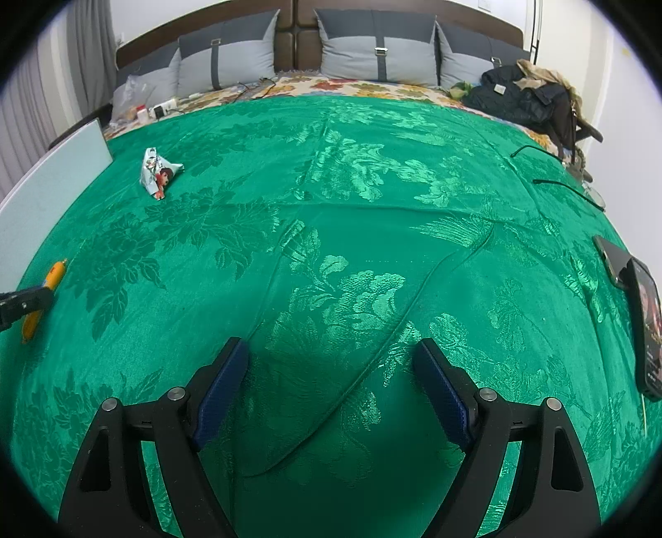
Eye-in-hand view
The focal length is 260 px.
**Is point column 422, row 308 or is point column 258, row 79 the farther one from the camera?**
point column 258, row 79

**Is point column 180, row 225 or is point column 446, row 478 the farther one from the camera?**
point column 180, row 225

**Is point column 239, row 302 or is point column 224, row 454 the farther one from the camera?**
point column 239, row 302

**I need the actual distance from point column 422, row 308 to point column 247, row 338, not the on-screen one. Measure in inches. Digits only.**
3.8

**how far is point column 180, row 225 from point column 446, row 478 in real life
Measure in inches. Digits only.**
9.6

**Tell me the distance between the camera and point column 247, row 338. Measure in inches. Digits only.**
4.9

**Find the distance between point column 224, row 454 and point column 239, row 302. Measure in inches. Digits only.**
3.3

